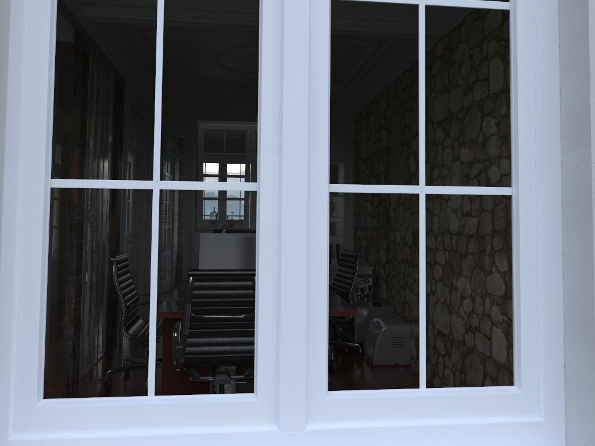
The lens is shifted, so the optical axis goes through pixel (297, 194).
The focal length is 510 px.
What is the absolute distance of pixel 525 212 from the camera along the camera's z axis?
1.46 meters

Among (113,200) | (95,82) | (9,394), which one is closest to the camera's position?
(9,394)

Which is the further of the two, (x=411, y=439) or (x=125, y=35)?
(x=125, y=35)

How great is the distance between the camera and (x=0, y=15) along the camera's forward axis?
126cm

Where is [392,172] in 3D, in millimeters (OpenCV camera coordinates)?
(988, -224, 5350)

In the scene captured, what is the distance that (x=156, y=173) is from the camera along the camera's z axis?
1374mm

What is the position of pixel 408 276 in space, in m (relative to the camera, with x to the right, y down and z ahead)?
(1.04, 0.77, 4.82)

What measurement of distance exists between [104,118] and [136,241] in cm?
212

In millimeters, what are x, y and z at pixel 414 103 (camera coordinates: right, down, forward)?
(1071, -834, 4706)

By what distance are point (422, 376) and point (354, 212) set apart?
567cm

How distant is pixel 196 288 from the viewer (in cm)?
302

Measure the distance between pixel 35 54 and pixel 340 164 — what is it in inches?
278

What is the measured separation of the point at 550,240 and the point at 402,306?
3634 millimetres

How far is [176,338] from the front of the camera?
9.99 ft

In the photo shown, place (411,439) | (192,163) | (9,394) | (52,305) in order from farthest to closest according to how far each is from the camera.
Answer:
(52,305) > (192,163) > (411,439) > (9,394)

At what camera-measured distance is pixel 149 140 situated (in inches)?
269

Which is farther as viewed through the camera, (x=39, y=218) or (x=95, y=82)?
(x=95, y=82)

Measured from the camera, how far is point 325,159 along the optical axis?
1.40 m

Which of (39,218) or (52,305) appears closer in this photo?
(39,218)

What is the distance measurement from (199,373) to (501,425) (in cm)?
261

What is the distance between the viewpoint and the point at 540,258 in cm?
145

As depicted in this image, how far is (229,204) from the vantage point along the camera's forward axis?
7.29m

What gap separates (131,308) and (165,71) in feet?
9.55
